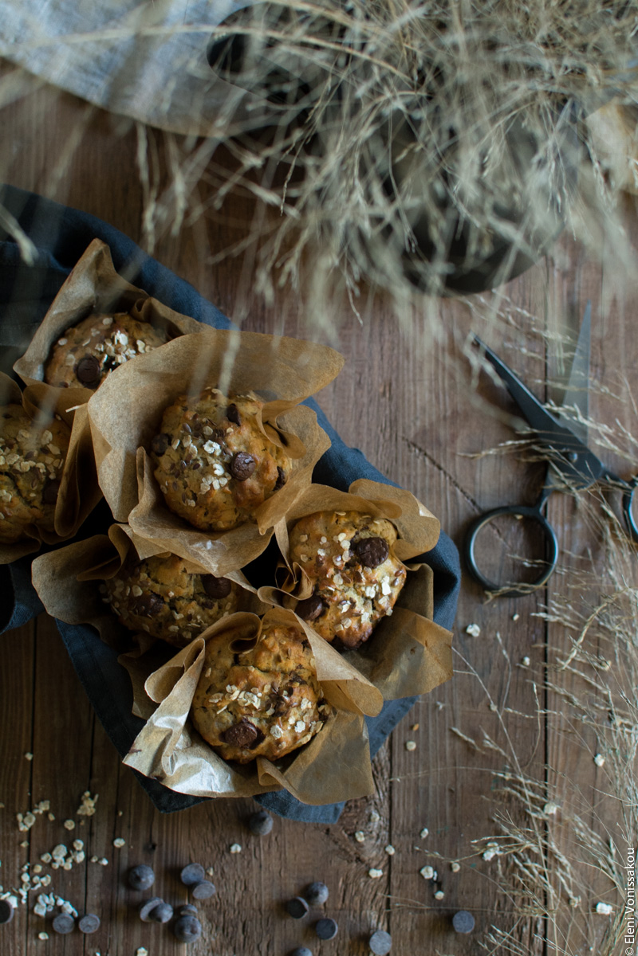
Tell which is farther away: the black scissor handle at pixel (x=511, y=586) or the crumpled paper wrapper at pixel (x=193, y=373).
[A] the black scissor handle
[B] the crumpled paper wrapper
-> [A]
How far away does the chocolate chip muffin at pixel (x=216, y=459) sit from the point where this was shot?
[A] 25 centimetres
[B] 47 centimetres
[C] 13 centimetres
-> [B]
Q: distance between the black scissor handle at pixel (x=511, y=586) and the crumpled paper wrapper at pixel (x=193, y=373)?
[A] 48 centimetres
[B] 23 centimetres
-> [B]
